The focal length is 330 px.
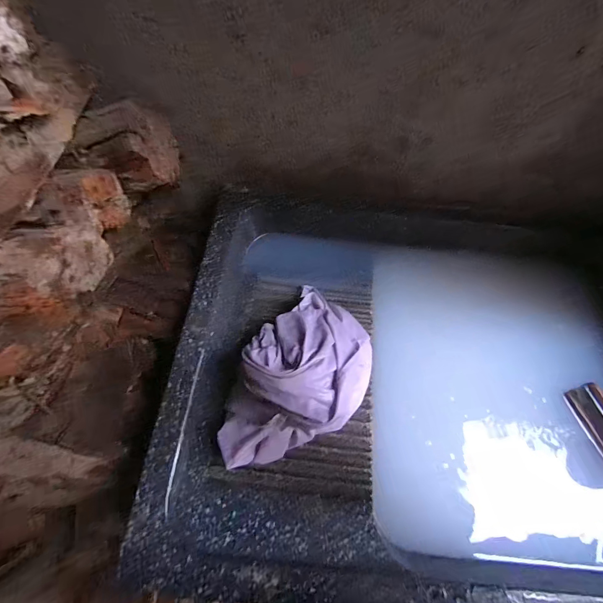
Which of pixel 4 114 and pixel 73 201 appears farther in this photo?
pixel 73 201

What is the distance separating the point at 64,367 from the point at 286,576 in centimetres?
39.0

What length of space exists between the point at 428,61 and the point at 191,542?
24.95 inches

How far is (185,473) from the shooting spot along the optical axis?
1.446ft

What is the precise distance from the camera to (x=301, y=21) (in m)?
0.354

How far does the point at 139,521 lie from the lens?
40.4 cm

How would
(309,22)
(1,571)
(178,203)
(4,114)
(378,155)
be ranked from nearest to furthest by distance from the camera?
(4,114) → (309,22) → (378,155) → (178,203) → (1,571)

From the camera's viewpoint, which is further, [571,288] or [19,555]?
[19,555]

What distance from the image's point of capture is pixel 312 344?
0.441 meters

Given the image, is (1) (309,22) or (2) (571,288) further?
(2) (571,288)

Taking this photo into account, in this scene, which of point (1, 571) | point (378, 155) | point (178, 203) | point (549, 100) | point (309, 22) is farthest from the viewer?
point (1, 571)

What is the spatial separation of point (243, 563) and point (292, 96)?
0.587m

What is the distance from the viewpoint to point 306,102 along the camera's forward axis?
1.465 ft

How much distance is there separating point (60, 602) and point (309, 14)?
3.752 feet

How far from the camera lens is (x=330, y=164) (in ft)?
1.816

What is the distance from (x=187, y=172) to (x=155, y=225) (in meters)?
0.111

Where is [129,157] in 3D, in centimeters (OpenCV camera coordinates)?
(-21.9, -18.6, 43.0)

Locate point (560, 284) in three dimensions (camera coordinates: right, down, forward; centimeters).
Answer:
(45.7, -3.1, 55.2)

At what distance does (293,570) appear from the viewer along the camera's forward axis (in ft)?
1.263

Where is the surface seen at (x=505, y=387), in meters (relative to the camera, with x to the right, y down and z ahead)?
(0.410, 0.171, 0.637)

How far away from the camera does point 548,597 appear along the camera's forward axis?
14.45 inches

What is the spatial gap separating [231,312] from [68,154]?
300mm

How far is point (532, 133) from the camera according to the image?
43.1cm
